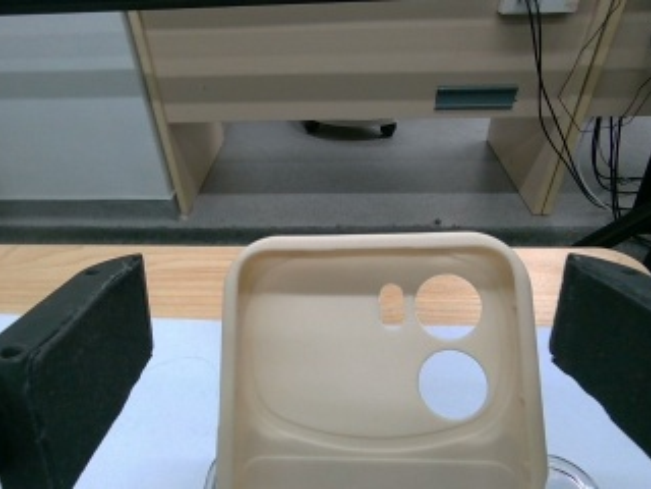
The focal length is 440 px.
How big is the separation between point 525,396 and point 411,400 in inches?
1.15

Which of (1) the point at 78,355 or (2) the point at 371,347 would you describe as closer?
(1) the point at 78,355

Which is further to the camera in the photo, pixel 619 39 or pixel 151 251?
pixel 619 39

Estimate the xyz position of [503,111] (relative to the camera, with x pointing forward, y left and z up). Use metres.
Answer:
(1.236, -0.492, 0.369)

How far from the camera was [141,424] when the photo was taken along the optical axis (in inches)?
8.15

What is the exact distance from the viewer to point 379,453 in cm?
11.9

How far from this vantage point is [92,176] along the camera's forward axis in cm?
138.5

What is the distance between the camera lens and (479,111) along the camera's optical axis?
1.24 meters

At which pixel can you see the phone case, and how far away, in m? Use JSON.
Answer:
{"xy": [379, 367], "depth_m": 0.125}

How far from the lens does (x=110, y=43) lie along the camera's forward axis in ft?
3.74

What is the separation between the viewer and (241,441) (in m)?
0.12

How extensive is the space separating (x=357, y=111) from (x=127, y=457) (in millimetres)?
1184

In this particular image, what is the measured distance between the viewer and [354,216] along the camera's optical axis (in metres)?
1.46

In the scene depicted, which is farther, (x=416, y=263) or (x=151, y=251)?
(x=151, y=251)

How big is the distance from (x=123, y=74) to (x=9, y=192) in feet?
2.07

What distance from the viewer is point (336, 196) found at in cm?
156.3

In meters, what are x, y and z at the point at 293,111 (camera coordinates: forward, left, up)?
(1.274, 0.092, 0.385)

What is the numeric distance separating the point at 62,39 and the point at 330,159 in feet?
3.23
